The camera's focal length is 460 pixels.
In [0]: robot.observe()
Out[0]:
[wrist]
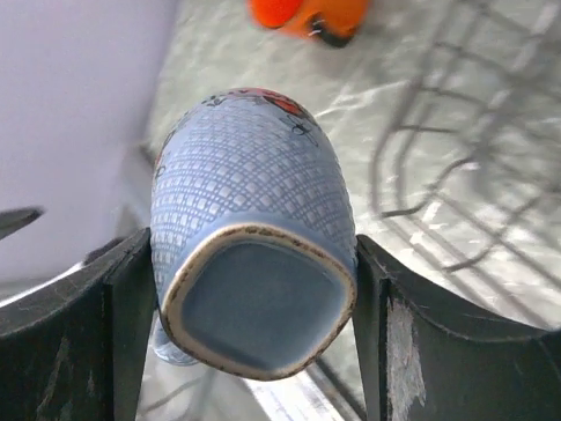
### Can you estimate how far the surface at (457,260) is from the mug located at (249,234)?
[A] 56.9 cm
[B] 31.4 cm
B

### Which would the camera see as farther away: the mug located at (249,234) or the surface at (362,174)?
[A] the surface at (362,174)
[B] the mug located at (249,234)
A

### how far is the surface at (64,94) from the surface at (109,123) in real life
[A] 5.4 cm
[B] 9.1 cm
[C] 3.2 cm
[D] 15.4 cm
B

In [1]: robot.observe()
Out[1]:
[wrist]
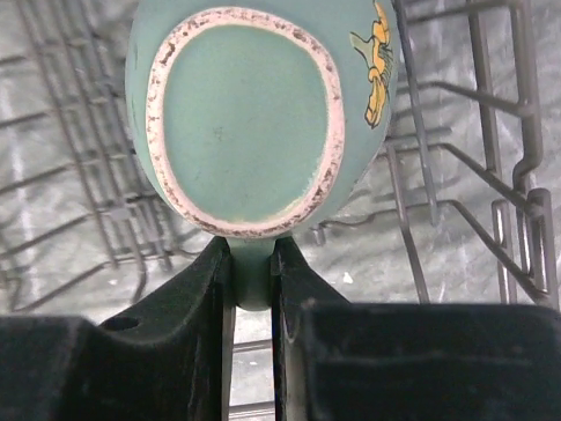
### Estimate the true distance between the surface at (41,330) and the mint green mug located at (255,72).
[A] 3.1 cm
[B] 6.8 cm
B

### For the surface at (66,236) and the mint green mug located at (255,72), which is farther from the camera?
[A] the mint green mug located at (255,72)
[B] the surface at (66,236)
B

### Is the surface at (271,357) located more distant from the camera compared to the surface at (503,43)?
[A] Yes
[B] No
B

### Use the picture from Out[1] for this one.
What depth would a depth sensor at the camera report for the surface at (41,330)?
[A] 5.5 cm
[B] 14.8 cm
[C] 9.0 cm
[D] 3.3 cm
D

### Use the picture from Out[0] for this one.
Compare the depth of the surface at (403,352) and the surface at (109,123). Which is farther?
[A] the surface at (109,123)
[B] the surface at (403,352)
A

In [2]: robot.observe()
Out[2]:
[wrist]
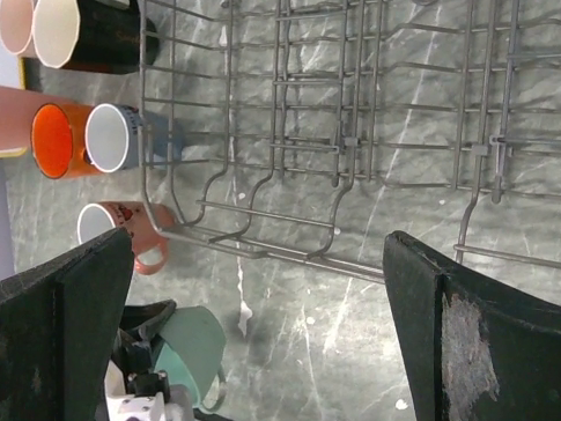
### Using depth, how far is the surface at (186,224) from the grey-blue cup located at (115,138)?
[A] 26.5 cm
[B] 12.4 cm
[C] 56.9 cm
B

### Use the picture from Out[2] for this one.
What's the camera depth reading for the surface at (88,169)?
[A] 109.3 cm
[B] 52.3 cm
B

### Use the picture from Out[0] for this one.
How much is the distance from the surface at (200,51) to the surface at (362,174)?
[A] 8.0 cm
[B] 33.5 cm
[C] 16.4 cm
B

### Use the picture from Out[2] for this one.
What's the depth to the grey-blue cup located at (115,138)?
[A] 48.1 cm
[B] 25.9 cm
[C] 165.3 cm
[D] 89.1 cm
A

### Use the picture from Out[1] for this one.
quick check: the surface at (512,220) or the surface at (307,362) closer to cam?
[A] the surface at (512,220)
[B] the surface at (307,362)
B

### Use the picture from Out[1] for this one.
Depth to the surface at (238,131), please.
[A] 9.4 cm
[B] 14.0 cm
A

